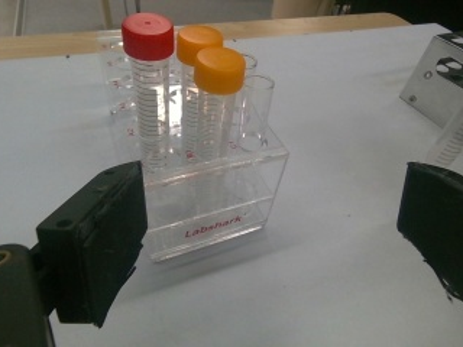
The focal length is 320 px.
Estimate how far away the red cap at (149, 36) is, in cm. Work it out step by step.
Actual size ≈ 2.0 cm
Opposite edges: (122, 36), (172, 36)
Size in pixels = 172 - 122 = 50 px
Depth = focal length × actual size / size in pixels = 320 × 2.0 / 50 = 12.8 cm
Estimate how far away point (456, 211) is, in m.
0.08
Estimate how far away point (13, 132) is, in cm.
25.1
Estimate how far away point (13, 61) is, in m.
0.32
